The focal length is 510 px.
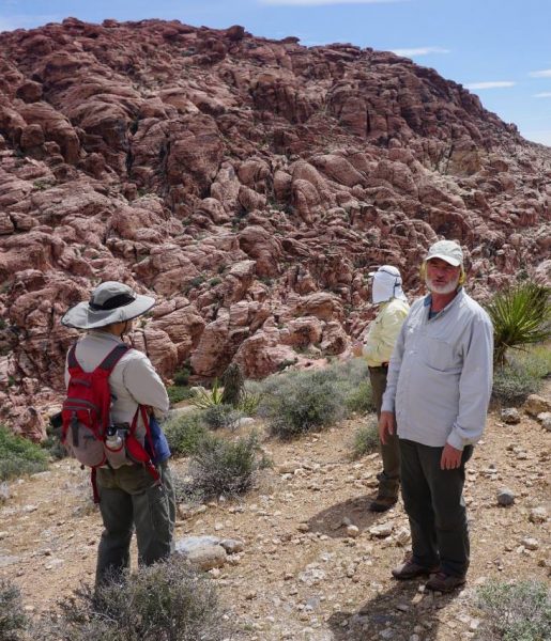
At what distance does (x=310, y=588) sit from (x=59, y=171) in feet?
112

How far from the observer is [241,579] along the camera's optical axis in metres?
3.53

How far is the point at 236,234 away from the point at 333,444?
25672 mm

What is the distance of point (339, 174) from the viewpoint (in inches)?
1550

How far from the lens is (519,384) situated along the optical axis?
6.12 m

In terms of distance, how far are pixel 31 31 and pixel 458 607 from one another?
198ft

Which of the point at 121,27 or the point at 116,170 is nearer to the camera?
the point at 116,170

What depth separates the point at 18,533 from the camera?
16.9 ft

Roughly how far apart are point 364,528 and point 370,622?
112 cm

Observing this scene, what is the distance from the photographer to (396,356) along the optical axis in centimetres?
317

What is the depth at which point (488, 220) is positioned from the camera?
40781 millimetres

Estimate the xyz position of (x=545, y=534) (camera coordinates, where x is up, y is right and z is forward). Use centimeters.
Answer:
(-145, 182, 343)

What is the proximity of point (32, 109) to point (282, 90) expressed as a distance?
2221cm

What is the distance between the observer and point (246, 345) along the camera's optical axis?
2444 cm

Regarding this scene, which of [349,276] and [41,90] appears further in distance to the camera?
[41,90]

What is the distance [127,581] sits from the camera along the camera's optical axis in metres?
2.51

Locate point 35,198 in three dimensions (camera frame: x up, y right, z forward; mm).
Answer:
(7064, -13819, 29344)

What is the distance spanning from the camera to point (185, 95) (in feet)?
137

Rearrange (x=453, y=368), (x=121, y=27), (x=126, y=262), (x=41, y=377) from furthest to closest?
(x=121, y=27) → (x=126, y=262) → (x=41, y=377) → (x=453, y=368)

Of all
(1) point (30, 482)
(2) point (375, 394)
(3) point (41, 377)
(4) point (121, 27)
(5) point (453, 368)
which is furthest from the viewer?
(4) point (121, 27)

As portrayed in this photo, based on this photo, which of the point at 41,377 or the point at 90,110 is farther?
the point at 90,110

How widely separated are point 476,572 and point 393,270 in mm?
2253

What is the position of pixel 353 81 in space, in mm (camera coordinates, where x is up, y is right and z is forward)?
(25418, 8302, 54094)
